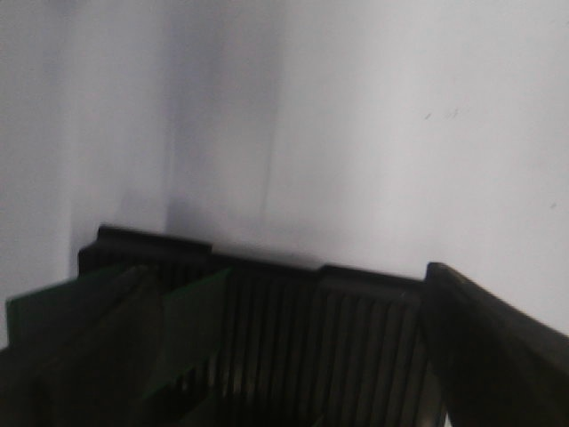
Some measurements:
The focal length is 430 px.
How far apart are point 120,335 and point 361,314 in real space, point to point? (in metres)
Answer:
0.207
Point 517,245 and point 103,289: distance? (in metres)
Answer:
0.270
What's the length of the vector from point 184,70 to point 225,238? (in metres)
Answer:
0.127
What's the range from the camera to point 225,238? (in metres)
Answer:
0.324
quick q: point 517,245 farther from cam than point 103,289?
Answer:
Yes.
